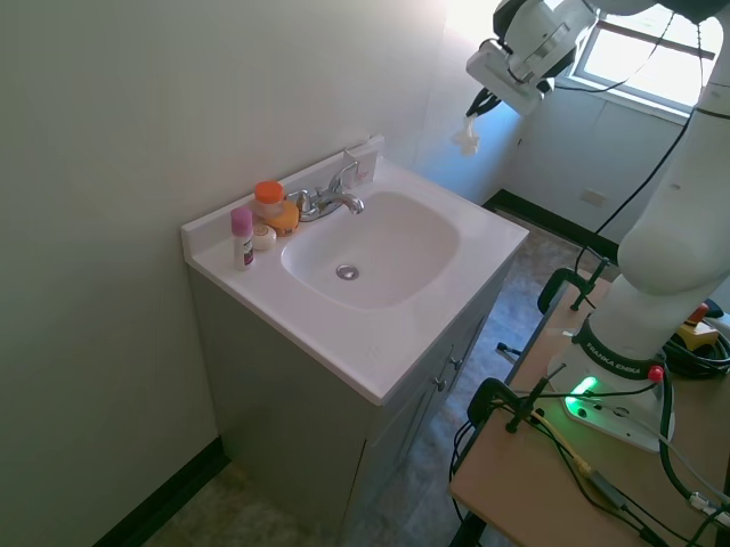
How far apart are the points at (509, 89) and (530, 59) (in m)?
0.171
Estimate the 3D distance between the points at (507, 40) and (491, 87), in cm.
17.8
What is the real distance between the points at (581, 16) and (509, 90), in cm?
21.4
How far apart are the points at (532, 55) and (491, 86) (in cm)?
18.6
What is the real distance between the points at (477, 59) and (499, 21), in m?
0.156
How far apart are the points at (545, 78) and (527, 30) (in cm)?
10.2
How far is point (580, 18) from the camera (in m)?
0.853
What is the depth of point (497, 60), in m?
0.994
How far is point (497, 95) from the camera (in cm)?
105.9
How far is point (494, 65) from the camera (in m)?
1.007
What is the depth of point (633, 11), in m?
0.666
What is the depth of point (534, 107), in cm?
105.7
